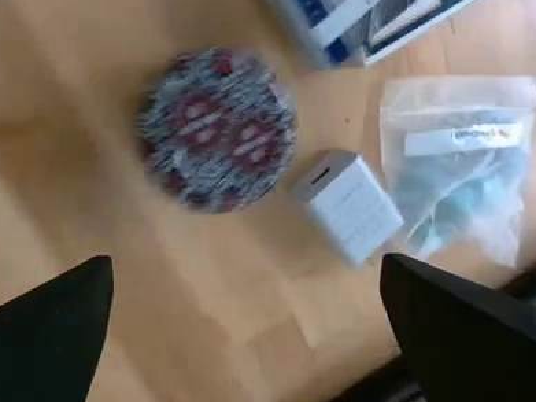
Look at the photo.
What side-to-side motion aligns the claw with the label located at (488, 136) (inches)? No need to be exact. Right by 5 inches
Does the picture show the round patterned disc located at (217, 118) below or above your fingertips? Above
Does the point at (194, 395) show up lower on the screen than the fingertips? Yes
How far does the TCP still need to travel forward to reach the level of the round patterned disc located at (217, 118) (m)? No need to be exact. 0.07 metres
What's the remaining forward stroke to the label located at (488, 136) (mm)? 136 millimetres
